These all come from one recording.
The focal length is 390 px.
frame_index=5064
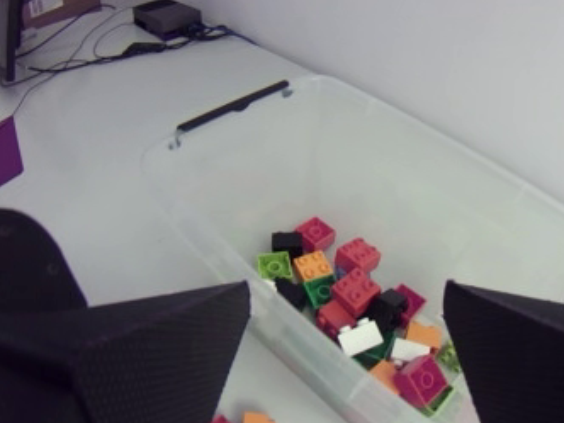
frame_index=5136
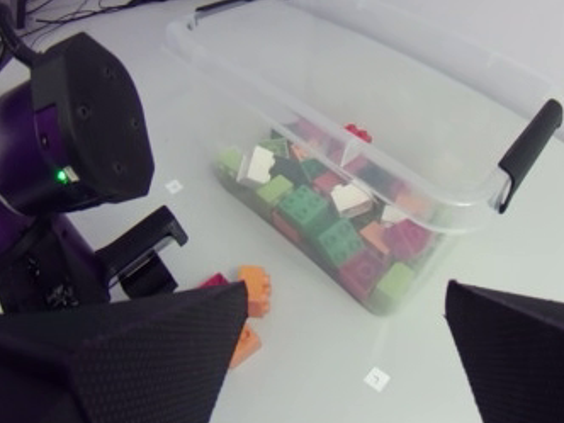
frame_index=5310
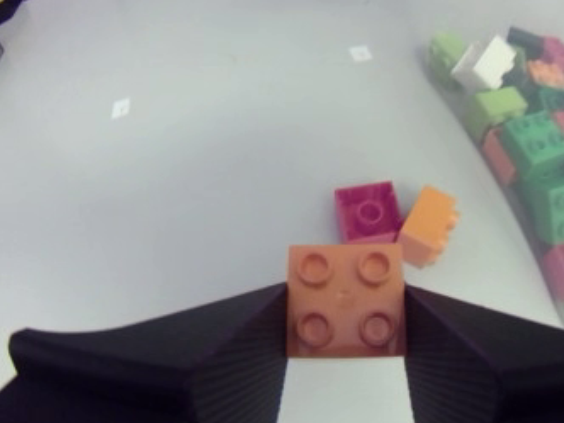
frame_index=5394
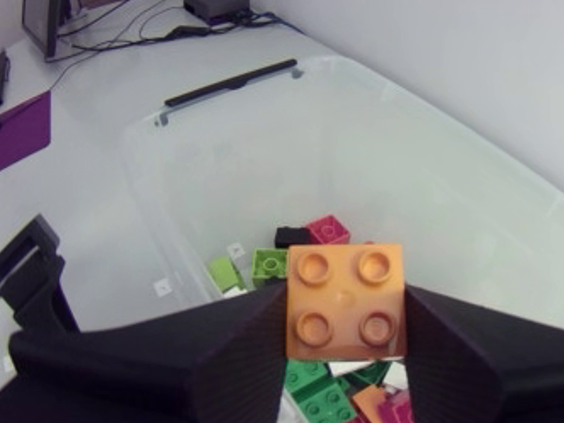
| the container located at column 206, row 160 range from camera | 28.9 centimeters |
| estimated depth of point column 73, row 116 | 61.9 centimeters |
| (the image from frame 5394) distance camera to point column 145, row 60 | 75.8 centimeters |
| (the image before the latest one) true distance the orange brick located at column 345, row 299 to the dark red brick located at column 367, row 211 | 11.2 centimeters |
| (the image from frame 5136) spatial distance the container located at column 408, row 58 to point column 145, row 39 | 56.5 centimeters |
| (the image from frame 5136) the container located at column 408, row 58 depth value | 32.0 centimeters |
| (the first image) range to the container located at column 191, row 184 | 30.4 centimeters |
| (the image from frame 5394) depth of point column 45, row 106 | 66.4 centimeters |
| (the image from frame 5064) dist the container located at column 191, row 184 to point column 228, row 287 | 21.7 centimeters |
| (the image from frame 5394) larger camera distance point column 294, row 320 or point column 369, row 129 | Point column 369, row 129 |
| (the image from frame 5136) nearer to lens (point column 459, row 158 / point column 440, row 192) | Point column 440, row 192 |
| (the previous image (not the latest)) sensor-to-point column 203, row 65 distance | 30.0 centimeters |
